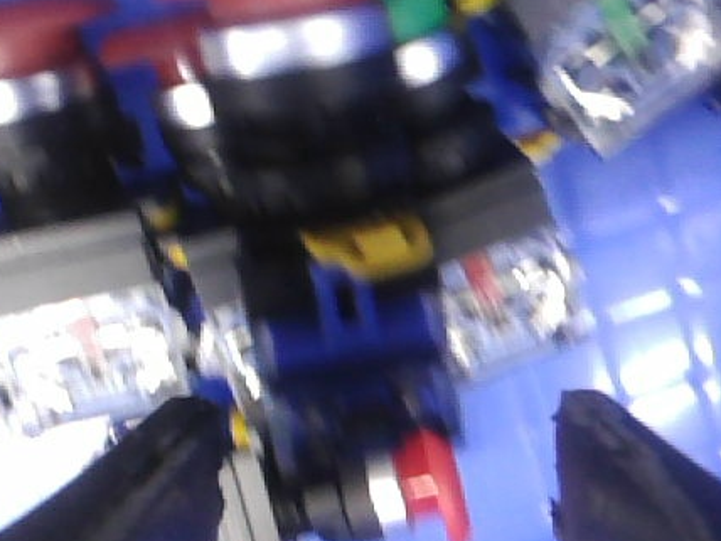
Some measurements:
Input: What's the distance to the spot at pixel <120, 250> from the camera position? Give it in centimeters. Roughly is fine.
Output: 15 centimeters
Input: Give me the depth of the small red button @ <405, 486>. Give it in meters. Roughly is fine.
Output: 0.16 meters
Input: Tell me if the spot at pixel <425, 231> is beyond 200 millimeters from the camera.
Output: No
